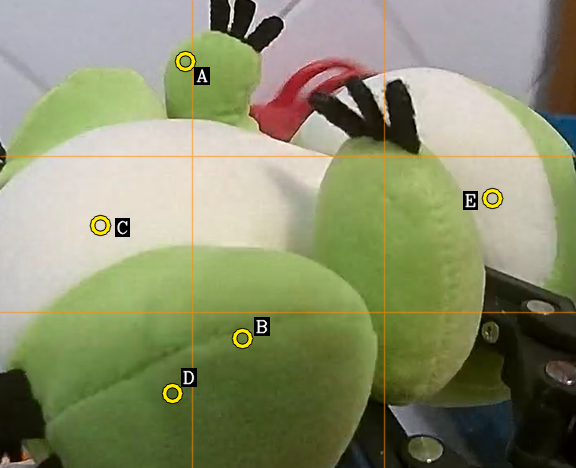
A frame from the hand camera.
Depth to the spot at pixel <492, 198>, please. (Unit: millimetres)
approximately 123 mm

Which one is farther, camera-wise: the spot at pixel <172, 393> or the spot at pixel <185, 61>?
the spot at pixel <185, 61>

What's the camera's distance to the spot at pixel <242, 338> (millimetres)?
approximately 67 mm

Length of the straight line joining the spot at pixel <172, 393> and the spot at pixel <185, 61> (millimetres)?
approximately 114 mm

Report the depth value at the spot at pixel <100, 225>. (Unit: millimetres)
approximately 84 mm

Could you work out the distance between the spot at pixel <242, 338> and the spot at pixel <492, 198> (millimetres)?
approximately 85 mm

